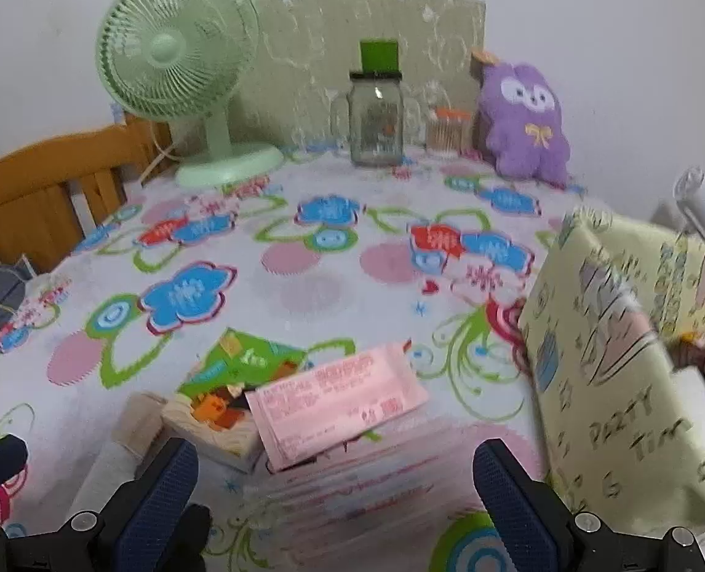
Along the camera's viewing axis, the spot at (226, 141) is 52.4 cm out.
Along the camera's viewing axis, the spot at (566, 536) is 5.9 cm out.
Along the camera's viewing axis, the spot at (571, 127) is 57.6 cm out.
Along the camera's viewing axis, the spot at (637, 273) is 17.7 cm out.
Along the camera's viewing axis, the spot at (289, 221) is 38.3 cm out.
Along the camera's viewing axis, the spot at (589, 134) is 57.6 cm out.
